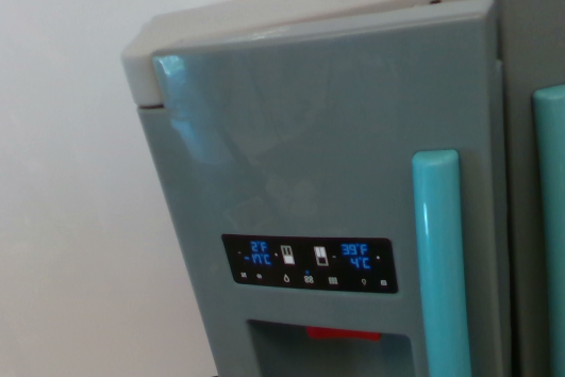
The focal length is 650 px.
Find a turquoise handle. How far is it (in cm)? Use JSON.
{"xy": [446, 327], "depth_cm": 27.0}
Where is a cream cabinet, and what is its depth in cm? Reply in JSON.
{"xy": [143, 71], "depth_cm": 28.7}
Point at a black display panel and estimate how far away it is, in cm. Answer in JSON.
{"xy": [308, 263], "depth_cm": 30.3}
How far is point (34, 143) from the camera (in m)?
0.561
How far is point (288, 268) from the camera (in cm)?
30.9
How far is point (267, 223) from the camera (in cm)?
30.1
